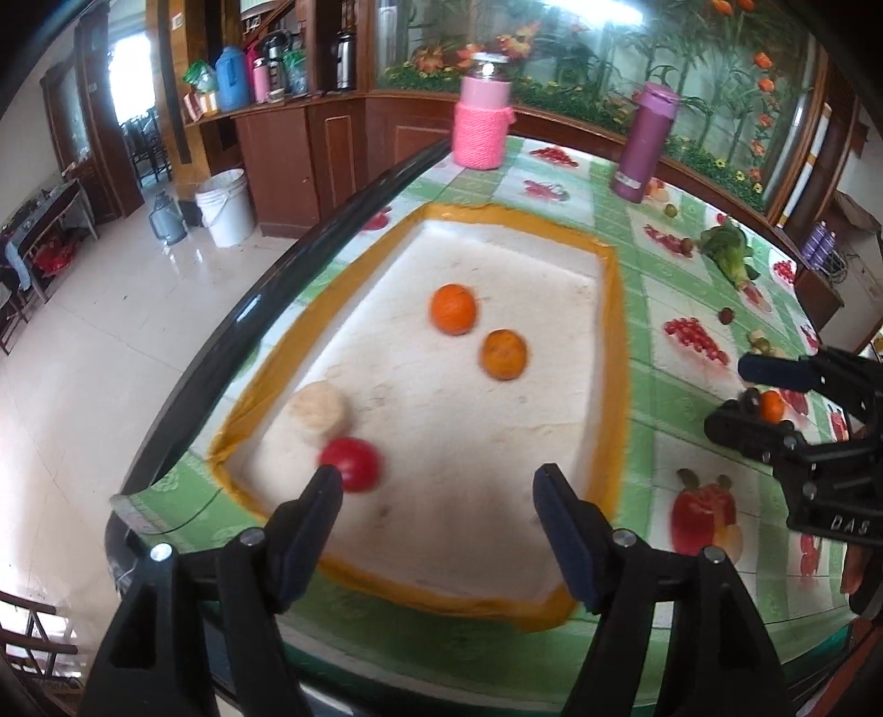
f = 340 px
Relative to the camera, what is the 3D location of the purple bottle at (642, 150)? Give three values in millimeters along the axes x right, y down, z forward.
(317, -354, 361)
